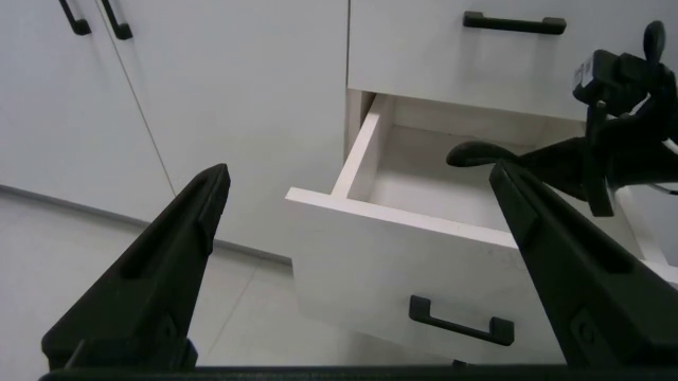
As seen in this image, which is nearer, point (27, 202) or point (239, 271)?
point (239, 271)

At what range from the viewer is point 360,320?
0.428m

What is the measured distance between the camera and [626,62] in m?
0.271

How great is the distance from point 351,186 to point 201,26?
1.049 feet

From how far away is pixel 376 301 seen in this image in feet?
1.293

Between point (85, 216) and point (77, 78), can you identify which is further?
point (85, 216)

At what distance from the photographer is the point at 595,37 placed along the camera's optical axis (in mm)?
377

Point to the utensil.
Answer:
[478,156]

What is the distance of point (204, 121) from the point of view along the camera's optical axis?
59.8cm

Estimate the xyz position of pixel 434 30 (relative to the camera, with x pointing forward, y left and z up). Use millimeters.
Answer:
(414, -115, 199)

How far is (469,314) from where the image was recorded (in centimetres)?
36.4

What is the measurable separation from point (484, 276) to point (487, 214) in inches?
10.18

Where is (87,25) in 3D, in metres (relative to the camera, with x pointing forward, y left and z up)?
(0.536, 0.387, 0.265)

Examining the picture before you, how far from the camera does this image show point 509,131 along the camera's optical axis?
672 mm

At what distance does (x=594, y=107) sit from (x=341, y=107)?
31.0 cm

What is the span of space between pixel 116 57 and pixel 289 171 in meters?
0.336

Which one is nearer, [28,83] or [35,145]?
[28,83]

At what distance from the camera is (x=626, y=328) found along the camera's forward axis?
0.225 ft
